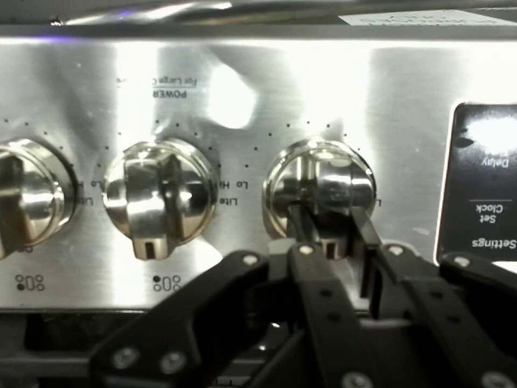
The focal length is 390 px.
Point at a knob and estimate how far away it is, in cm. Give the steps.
Pixel: (161, 181)
Edge pixels: (114, 224), (208, 162)
Apparent size = sqrt((208 - 114)^2 + (224 - 162)^2) = 113 px
Physical size: about 5.3 cm
Depth = focal length * physical size / apparent size = 390 * 5.3 / 113 = 18.3 cm
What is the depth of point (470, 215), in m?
0.202
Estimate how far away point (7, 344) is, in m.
0.215
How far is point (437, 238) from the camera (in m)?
0.207
